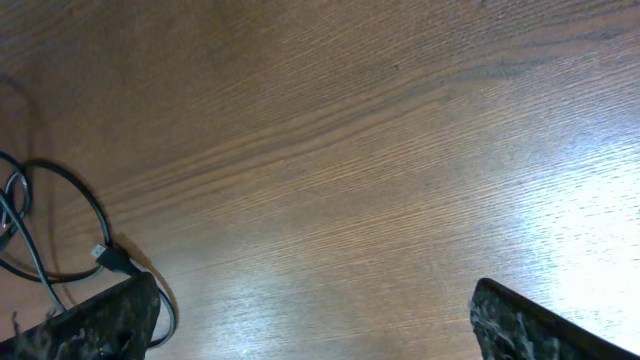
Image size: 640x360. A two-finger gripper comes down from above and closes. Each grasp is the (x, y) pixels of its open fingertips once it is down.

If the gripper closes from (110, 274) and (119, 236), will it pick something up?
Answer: Yes

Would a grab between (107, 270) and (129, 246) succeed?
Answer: Yes

